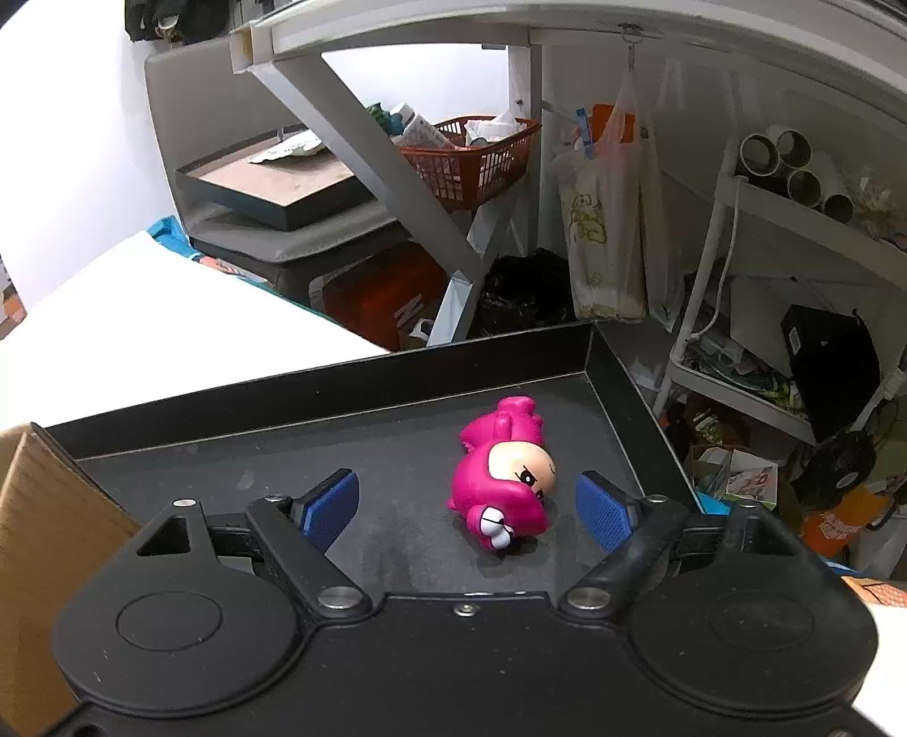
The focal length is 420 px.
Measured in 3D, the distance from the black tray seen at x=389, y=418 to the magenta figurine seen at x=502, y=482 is 3.3 inches.
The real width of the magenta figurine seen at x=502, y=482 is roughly 1.4 inches.
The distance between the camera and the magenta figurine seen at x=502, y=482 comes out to 5.4 inches.
